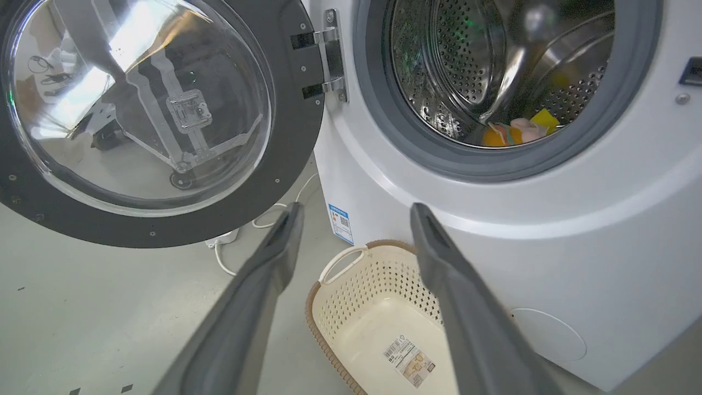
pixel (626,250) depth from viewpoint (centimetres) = 27.5
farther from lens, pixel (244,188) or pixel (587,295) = pixel (244,188)
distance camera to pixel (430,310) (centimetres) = 54.1
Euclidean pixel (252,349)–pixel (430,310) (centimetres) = 54.9
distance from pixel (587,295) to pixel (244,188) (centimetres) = 51.2
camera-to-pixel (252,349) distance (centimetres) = 6.3
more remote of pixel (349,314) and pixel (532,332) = pixel (349,314)
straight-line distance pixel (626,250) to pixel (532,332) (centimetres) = 22.2
